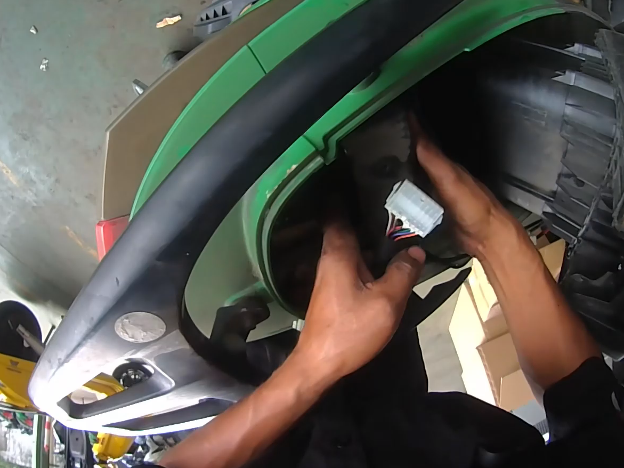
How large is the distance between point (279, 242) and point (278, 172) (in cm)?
10.2

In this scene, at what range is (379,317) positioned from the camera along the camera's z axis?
0.198m

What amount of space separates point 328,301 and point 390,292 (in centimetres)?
4.1

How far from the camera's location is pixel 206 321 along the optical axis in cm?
28.5

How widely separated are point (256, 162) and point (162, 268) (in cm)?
7.0

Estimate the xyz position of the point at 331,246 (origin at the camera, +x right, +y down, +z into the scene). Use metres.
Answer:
(0.014, 0.009, 0.225)

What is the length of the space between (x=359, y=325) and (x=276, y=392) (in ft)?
0.271

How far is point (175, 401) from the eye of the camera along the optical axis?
9.83 inches

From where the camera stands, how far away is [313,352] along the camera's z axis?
212mm

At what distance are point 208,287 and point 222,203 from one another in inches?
5.67

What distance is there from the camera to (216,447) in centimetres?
22.4

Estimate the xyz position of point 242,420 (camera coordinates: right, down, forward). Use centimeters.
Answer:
(-5.2, 14.7, 22.3)

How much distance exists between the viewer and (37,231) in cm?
119.5

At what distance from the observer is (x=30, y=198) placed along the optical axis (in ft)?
3.493

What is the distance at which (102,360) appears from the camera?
0.577ft

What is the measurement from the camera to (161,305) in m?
0.162

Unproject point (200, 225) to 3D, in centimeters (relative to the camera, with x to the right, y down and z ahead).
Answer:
(-5.2, -0.4, 14.7)
